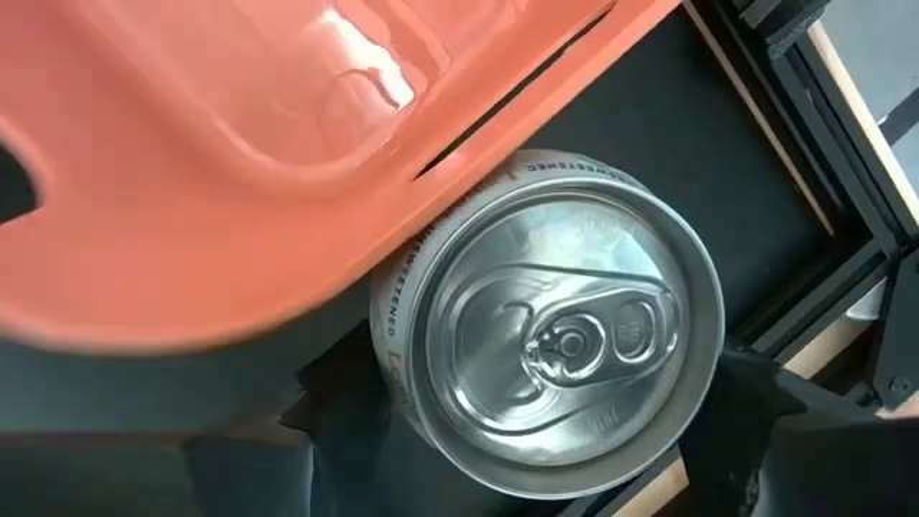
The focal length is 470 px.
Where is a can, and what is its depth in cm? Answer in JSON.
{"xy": [547, 306], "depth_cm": 8.1}
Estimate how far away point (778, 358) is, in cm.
21.1
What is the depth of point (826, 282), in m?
0.21
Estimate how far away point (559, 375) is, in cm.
8.3
